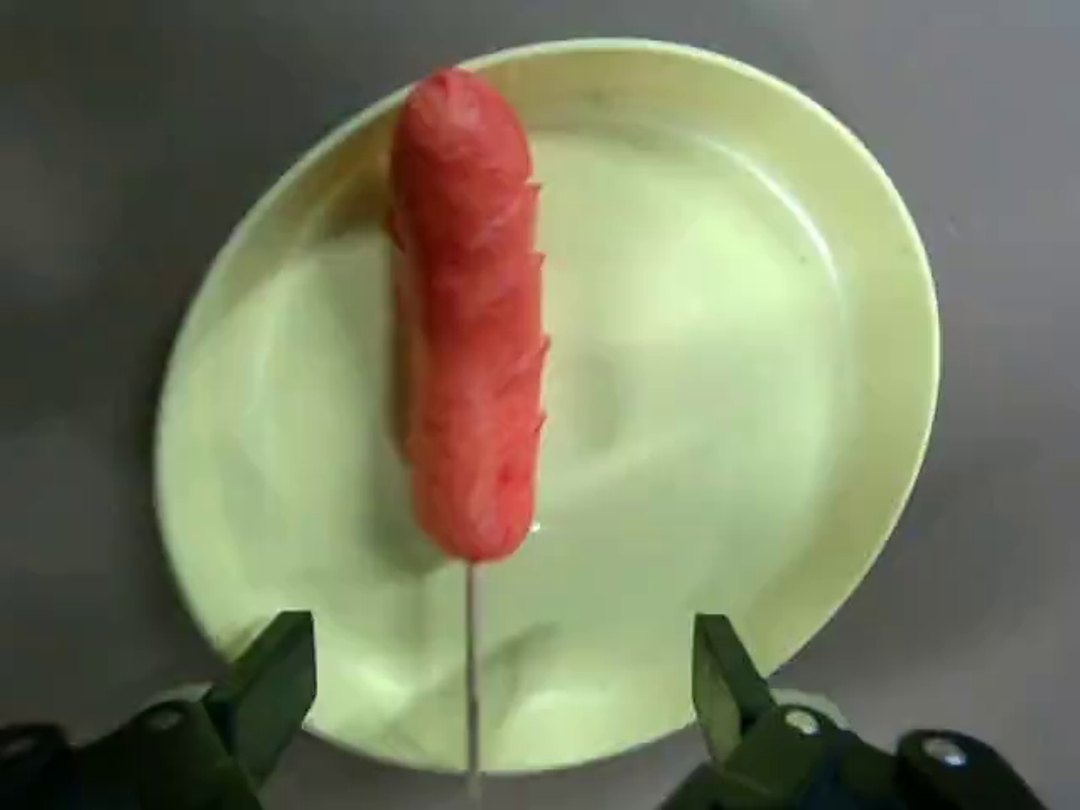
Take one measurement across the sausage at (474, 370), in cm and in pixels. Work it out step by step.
True span ~ 9.9 cm
Endpoints: (457, 69), (485, 561)
Span in pixels = sqrt((485 - 457)**2 + (561 - 69)**2) = 493 px
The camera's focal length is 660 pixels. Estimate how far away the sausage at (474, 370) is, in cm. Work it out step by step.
Distance from the camera = focal length * true span / span in pixels = 660 * 9.9 / 493 = 13.3 cm
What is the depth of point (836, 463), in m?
0.186
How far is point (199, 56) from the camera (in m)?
0.120
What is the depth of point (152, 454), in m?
0.146
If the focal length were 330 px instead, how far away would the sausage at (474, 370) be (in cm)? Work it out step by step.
Distance from the camera = focal length * true span / span in pixels = 330 * 9.9 / 493 = 6.6 cm
